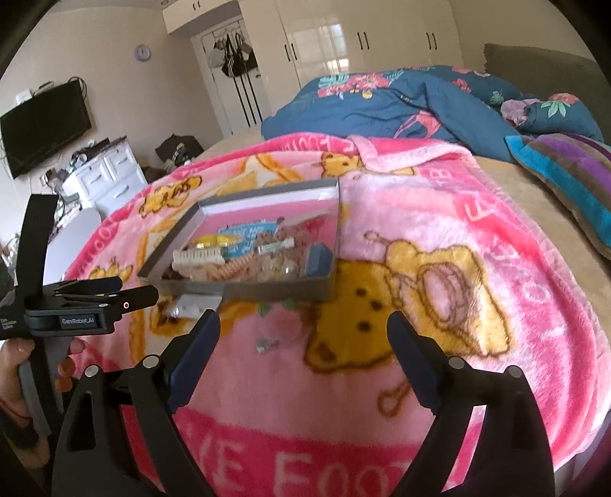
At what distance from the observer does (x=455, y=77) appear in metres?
0.655

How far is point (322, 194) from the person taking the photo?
0.408 metres

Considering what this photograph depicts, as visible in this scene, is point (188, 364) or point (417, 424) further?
point (417, 424)

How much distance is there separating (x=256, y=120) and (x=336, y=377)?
3.555 meters

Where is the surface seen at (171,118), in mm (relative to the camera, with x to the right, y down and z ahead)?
(-1505, -1506, 2041)

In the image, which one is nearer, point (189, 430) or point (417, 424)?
point (417, 424)

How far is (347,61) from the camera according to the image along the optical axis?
6.173ft

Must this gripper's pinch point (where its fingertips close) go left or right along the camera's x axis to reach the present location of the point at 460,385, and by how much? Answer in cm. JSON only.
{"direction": "right", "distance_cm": 5.1}

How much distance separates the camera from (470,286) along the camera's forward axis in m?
0.194

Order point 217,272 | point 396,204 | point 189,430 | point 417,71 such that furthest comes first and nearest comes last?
1. point 417,71
2. point 396,204
3. point 217,272
4. point 189,430

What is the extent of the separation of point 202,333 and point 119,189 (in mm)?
1715

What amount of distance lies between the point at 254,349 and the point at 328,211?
22.5cm

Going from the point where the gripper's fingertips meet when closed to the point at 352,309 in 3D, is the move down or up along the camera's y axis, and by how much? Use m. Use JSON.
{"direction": "down", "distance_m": 0.023}

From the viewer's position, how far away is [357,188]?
0.396m

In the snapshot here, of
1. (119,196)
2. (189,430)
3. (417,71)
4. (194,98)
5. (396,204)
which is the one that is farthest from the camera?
(194,98)

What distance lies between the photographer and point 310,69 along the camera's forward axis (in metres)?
2.003

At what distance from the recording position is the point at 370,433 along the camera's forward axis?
131 millimetres

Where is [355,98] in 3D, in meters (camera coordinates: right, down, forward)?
(0.136, -0.399, 0.509)

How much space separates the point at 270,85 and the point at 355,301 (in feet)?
9.064

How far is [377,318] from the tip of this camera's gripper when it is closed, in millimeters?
112

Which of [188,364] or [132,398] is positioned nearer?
[132,398]

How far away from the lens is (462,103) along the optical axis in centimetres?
40.1

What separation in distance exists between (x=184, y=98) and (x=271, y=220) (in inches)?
116.91

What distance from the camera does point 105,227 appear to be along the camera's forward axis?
20.43 inches

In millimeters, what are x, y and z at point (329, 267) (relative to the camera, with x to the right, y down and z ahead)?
(26, 17, 241)

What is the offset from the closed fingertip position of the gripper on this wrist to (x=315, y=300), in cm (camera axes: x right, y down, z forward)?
(1.2, 1.7, 12.0)

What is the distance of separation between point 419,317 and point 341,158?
0.404 m
